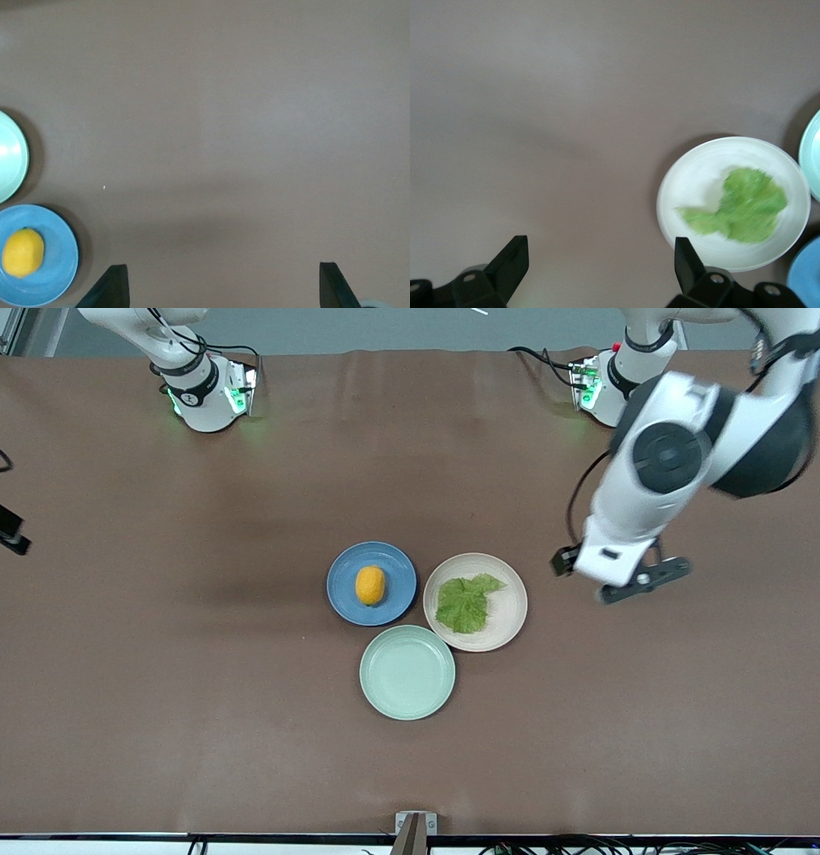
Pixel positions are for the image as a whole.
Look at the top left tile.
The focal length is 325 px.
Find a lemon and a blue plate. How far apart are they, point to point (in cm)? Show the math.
Lemon: pixel (22, 253), depth: about 57.5 cm
Blue plate: pixel (60, 277), depth: about 62.4 cm
Offset across the image: about 7.5 cm
Depth offset = 62.4 - 57.5 = 4.9 cm
Distance = sqrt(offset across the image^2 + depth offset^2) = sqrt(7.5^2 + 4.9^2) = 9.0 cm
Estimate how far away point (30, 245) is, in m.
0.58
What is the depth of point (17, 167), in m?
0.62
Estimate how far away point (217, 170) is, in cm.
62.2
